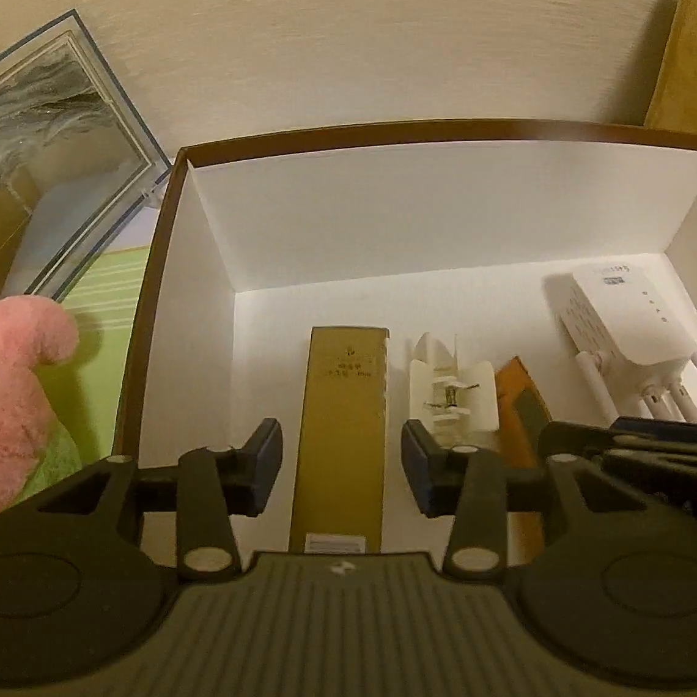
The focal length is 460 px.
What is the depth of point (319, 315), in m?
0.283
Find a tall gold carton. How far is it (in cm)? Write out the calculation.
Position in the image: (343, 436)
Edges: (299, 437), (385, 442)
Size in the image = sqrt((385 - 299)**2 + (442 - 437)**2) = 86 px
True size ~ 3.5 cm
Distance = focal length * true size / size in the image = 460 * 3.5 / 86 = 18.7 cm
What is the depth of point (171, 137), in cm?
37.7
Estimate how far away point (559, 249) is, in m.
0.285
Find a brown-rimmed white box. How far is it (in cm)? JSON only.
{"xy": [183, 271], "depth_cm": 19.5}
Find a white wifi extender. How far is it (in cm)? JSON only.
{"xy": [630, 320], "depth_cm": 21.8}
